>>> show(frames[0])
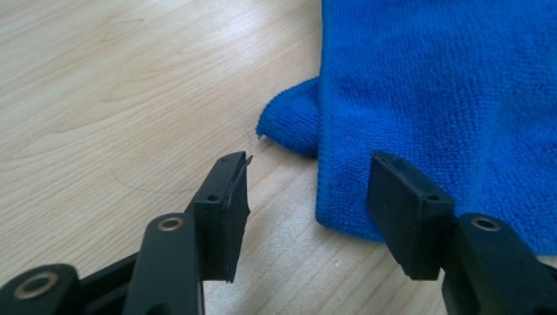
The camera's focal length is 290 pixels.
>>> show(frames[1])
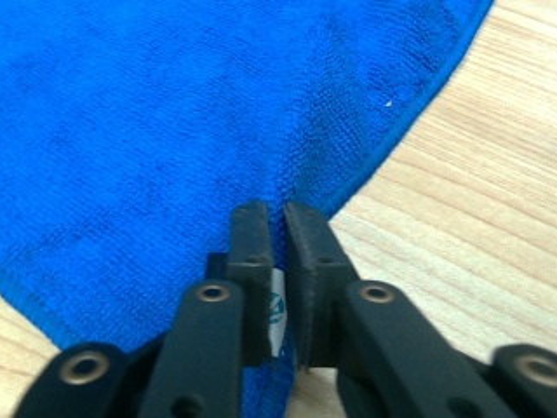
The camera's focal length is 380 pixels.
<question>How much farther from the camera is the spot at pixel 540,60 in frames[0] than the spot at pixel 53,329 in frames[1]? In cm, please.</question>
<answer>2.9 cm</answer>
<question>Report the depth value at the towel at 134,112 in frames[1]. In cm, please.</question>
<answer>around 12.7 cm</answer>
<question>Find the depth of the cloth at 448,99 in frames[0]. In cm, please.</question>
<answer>around 12.0 cm</answer>
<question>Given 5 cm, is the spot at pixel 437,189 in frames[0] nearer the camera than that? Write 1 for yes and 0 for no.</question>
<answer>0</answer>
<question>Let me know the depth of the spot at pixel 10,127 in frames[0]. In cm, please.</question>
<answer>around 15.6 cm</answer>
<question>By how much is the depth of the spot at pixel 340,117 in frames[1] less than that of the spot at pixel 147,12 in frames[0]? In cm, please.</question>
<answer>8.6 cm</answer>
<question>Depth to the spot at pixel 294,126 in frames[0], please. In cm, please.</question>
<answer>around 13.0 cm</answer>
